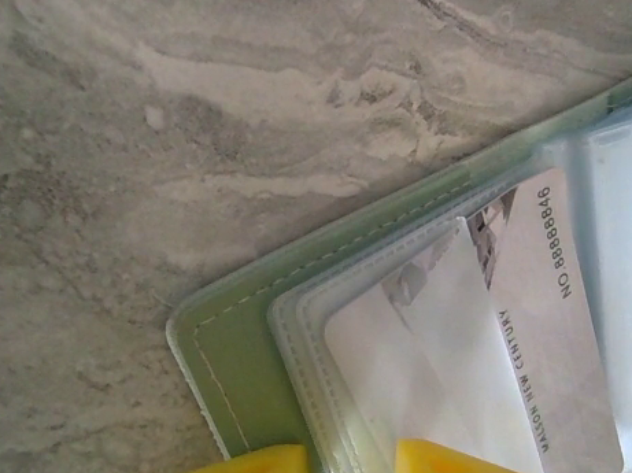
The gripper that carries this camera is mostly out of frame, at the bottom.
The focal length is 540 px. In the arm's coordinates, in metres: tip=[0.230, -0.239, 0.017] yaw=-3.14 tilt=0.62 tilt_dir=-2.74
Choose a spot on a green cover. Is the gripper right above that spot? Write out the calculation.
Green cover: at (244, 347)
Spot straight below the gripper: (342, 464)
Offset right in the image ≈ -0.016 m
Offset up in the image ≈ 0.024 m
Image right, in the arm's axes = (cos(yaw), sin(yaw)) = (cos(-3.14), sin(-3.14)) = (-1.000, -0.002)
Image up, in the arm's axes = (-sin(yaw), cos(yaw)) = (0.002, -1.000)
Move = offset right × image right + offset up × image up = -0.016 × (-1.000, -0.002) + 0.024 × (0.002, -1.000) = (0.016, -0.024) m
Target = tip + move = (0.230, -0.239) + (0.016, -0.024) = (0.246, -0.263) m
Length of the move = √(0.016² + (-0.024)²) = 0.029 m
Lined up (within 0.02 m)? 0.029 ≥ 0.02, so no
